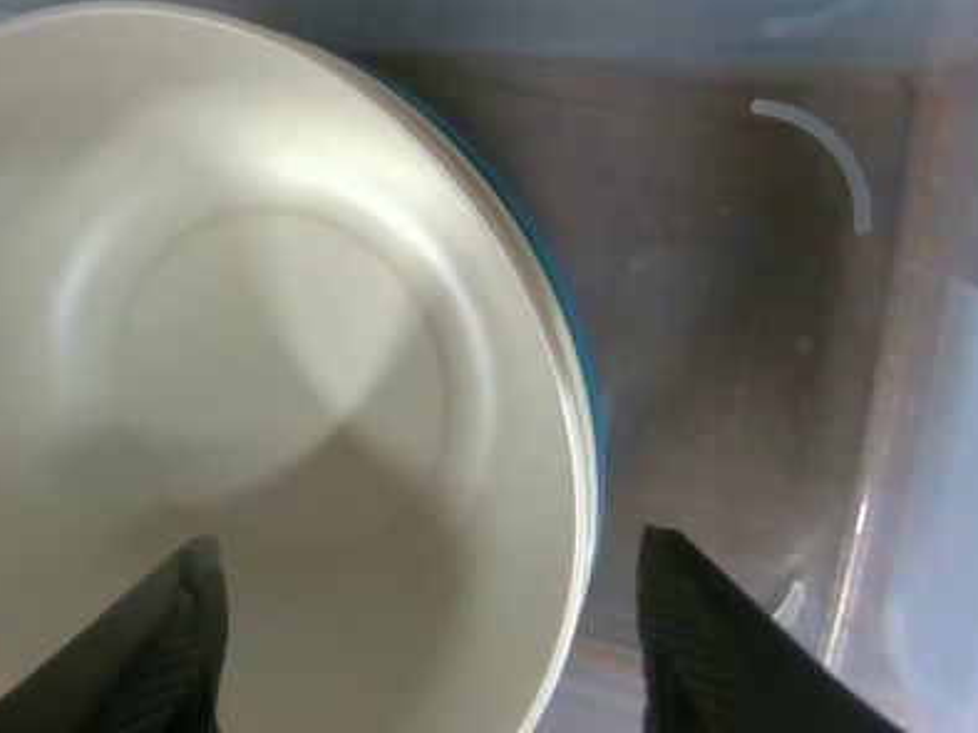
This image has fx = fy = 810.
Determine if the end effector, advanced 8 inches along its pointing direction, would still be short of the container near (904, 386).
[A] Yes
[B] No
B
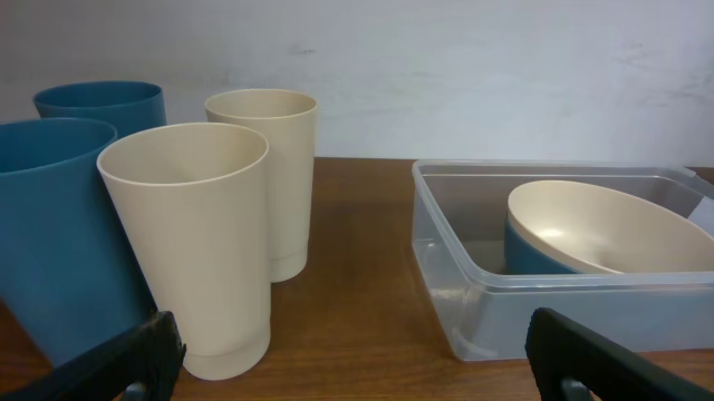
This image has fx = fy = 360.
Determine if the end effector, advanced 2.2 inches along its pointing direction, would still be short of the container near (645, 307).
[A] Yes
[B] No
A
